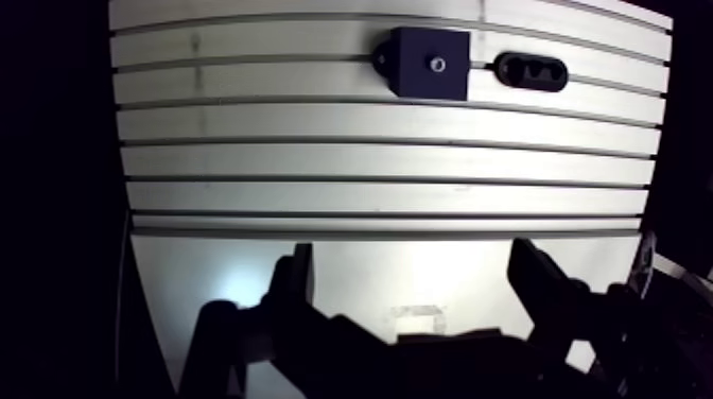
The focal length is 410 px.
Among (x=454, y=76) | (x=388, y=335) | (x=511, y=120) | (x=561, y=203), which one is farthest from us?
(x=388, y=335)

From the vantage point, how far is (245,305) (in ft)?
1.874

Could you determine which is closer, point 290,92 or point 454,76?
point 454,76

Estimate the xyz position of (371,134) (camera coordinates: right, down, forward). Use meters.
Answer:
(0.037, -0.084, 0.491)

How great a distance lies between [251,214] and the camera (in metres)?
0.534

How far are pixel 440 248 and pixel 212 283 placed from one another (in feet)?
1.062

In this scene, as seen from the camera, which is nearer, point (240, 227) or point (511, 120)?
point (511, 120)

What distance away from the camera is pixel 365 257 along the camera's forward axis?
54.3 centimetres

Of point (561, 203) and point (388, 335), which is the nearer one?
point (561, 203)

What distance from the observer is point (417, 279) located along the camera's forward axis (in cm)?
55.9

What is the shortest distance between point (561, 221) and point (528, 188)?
0.282 feet

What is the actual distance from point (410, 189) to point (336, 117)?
0.131m

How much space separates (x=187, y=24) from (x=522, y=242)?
0.453 m

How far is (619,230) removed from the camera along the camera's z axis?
1.790 feet

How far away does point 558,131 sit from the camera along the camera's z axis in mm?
488

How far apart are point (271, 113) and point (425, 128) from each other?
0.190 metres

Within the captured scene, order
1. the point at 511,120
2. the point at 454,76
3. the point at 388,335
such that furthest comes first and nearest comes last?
the point at 388,335, the point at 511,120, the point at 454,76

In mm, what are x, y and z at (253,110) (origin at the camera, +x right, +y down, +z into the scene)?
(-107, -113, 478)

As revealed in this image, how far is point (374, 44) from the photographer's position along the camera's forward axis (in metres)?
0.450

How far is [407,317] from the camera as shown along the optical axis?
1.918 feet

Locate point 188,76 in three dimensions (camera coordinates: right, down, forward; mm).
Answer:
(-188, -156, 460)

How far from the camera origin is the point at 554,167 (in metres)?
0.507

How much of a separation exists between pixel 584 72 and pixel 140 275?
0.692 m
